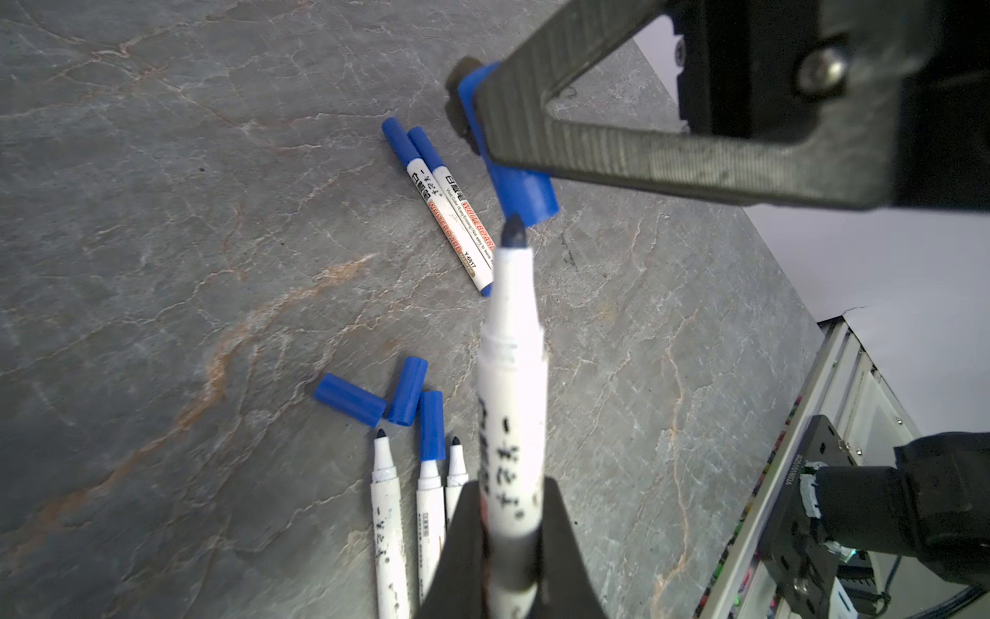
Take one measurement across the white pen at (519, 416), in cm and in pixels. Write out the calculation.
True size ≈ 1.2 cm
Edges: (481, 416), (545, 416)
Size in pixels = 545 − 481 = 64 px
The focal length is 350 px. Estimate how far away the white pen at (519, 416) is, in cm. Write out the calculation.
Distance from the camera = focal length × true size / size in pixels = 350 × 1.2 / 64 = 6.6 cm
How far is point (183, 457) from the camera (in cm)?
14.9
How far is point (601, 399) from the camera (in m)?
0.261
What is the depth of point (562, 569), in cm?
6.2
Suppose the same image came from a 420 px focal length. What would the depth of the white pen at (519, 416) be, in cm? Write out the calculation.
Distance from the camera = focal length × true size / size in pixels = 420 × 1.2 / 64 = 7.9 cm
